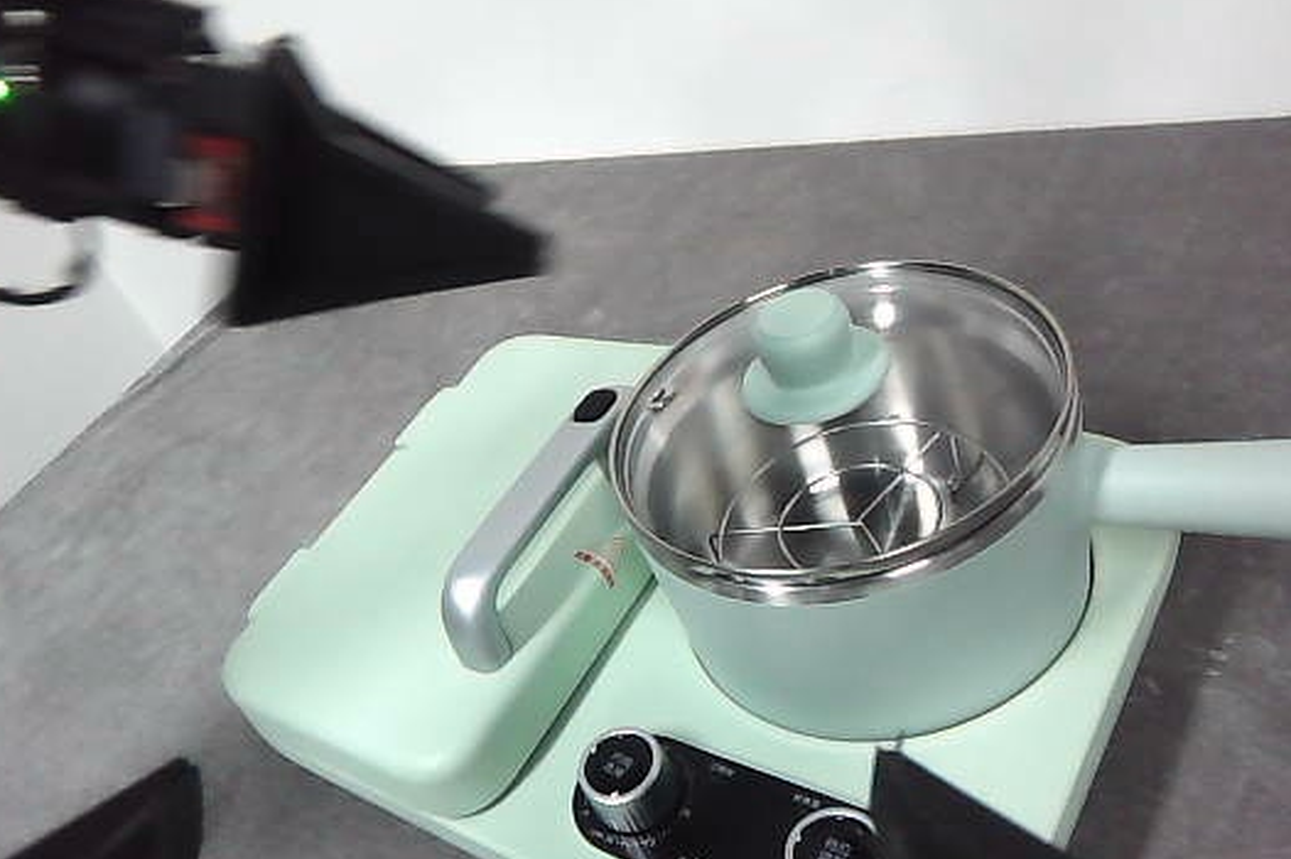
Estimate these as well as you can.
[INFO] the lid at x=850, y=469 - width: 153 millimeters
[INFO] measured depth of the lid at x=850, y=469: 426 millimeters
